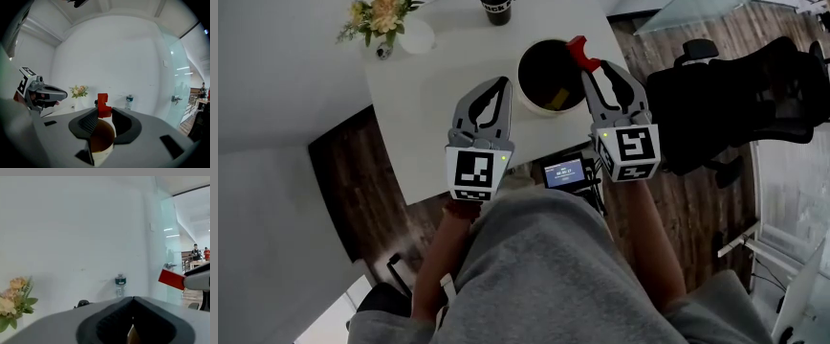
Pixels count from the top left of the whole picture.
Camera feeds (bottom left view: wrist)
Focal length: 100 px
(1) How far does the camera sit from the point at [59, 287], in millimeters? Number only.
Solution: 457
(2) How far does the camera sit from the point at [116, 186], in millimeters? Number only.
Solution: 644
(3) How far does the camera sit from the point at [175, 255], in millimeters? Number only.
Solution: 1109
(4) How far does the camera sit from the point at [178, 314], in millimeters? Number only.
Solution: 62
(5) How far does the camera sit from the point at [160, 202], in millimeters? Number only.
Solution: 986
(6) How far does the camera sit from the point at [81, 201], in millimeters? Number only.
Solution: 506
